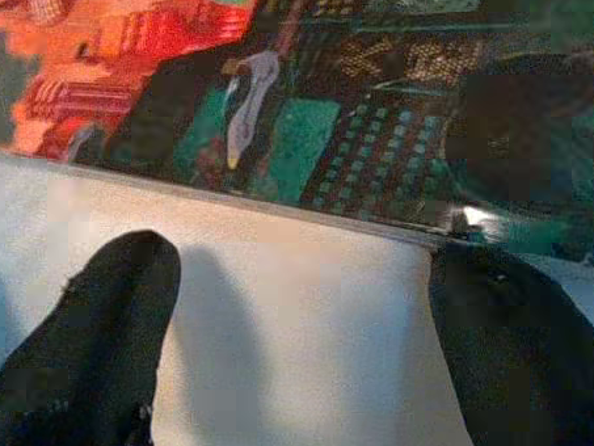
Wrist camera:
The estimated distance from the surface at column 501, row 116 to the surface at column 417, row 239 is 1.1 inches.
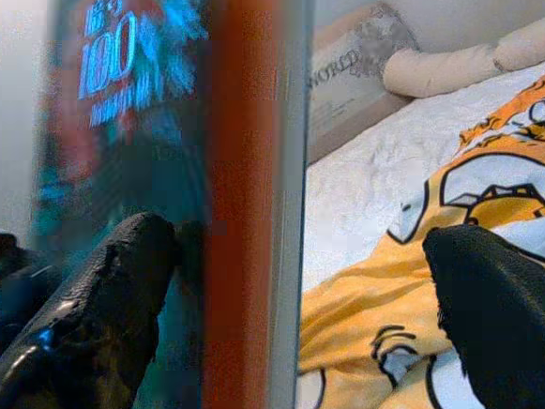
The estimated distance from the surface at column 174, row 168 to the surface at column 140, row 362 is 2.1 inches.
